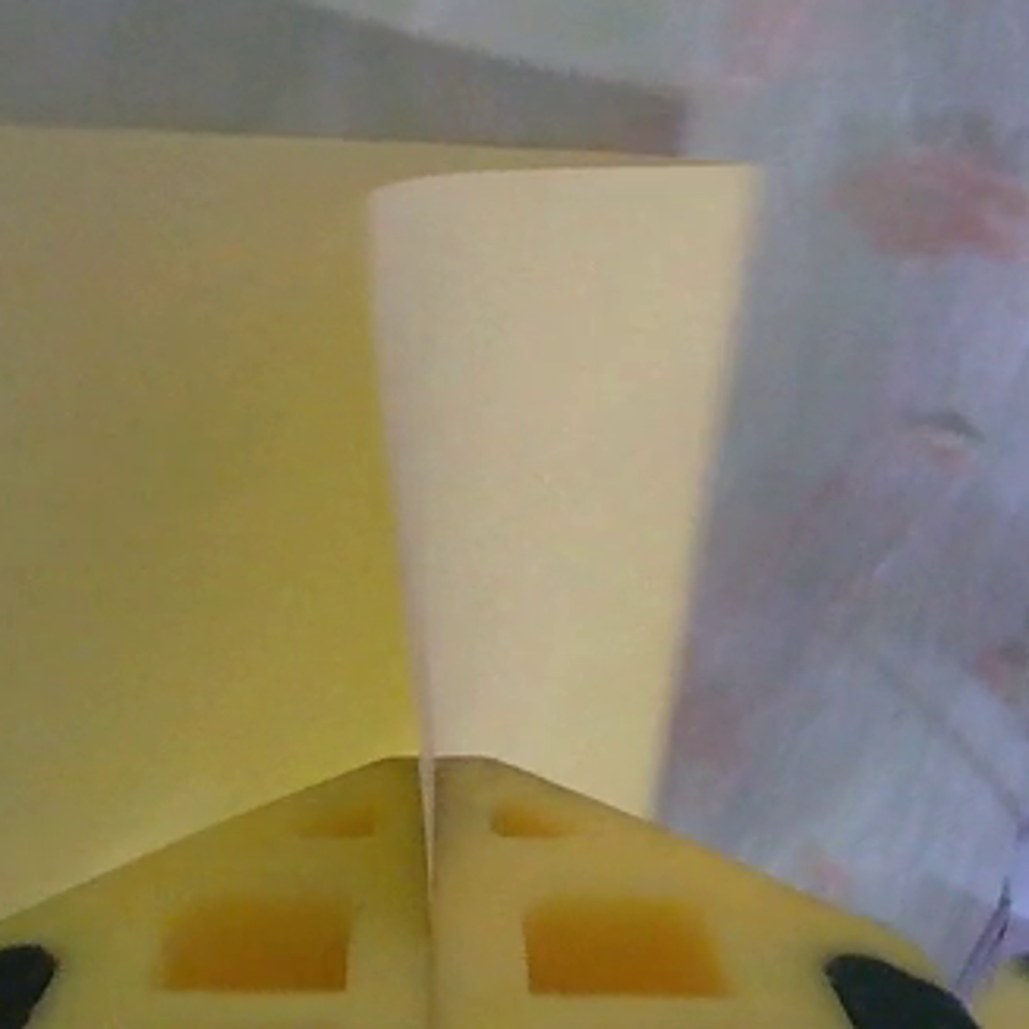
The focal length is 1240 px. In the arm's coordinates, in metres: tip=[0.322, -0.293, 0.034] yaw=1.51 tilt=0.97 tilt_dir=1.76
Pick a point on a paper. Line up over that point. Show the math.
Paper: pixel (184, 599)
Spot straight below the gripper: (249, 665)
Gap right in the image ≈ -0.008 m
Gap up in the image ≈ 0.009 m
Image right, in the arm's axes = (cos(yaw), sin(yaw)) = (cos(1.51), sin(1.51)) = (0.061, 0.998)
Image up, in the arm's axes = (-sin(yaw), cos(yaw)) = (-0.998, 0.061)
Move = gap right · image right + gap up · image up = -0.008 · (0.061, 0.998) + 0.009 · (-0.998, 0.061) = (-0.009, -0.007) m
New position = tip + move = (0.322, -0.293) + (-0.009, -0.007) = (0.313, -0.300) m
Length of the move = √((-0.009)² + (-0.007)²) = 0.011 m
Lined up before moving (within 0.02 m)? 0.011 < 0.02, so yes
